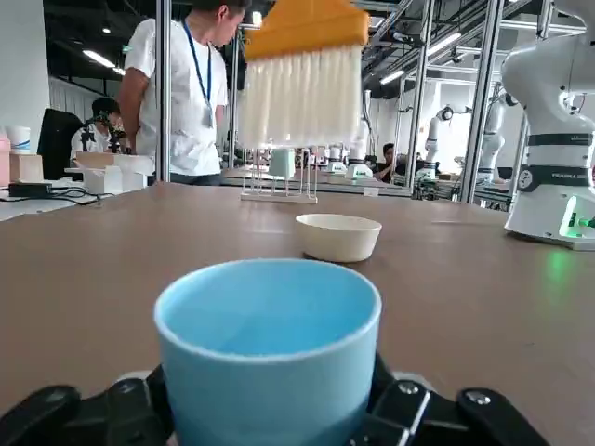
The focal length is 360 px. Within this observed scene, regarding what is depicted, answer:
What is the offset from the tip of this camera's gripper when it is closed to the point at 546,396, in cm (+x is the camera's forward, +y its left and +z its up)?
(5.9, -15.7, -5.1)

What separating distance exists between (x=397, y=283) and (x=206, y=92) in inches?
56.65

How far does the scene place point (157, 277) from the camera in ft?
1.223

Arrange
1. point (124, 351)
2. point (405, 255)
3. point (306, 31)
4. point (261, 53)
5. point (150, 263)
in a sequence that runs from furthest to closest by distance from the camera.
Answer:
point (405, 255), point (150, 263), point (261, 53), point (306, 31), point (124, 351)

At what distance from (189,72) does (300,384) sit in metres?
1.612

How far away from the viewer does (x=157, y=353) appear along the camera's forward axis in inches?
9.14

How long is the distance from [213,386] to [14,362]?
0.199m

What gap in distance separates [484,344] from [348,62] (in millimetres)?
242

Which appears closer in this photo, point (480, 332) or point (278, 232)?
point (480, 332)

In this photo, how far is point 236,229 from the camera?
24.81 inches

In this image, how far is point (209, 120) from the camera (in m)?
1.592

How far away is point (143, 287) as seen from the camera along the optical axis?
1.120ft

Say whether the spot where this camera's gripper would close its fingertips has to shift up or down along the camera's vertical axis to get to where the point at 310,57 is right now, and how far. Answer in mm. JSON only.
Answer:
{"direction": "up", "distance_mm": 192}

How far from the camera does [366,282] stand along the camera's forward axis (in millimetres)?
128

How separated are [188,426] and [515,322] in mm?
317

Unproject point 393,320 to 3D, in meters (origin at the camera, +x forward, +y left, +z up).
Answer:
(0.308, -0.081, -0.079)

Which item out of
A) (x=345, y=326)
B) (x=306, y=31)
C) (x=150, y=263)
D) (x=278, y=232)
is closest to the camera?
(x=345, y=326)

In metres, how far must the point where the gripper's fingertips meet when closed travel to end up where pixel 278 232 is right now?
0.473

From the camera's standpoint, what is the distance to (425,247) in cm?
58.7

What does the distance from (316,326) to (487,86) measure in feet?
4.942

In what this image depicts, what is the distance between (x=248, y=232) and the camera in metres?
0.611

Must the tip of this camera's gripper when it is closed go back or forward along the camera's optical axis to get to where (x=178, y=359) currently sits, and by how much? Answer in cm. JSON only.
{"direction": "back", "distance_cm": 6.6}

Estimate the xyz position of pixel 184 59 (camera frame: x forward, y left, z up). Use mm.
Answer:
(1458, 466, 685)

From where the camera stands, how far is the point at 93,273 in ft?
1.211

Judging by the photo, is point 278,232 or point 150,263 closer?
point 150,263

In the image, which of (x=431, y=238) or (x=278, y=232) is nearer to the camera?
(x=278, y=232)

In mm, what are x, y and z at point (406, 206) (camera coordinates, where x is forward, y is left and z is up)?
(1127, -336, 67)
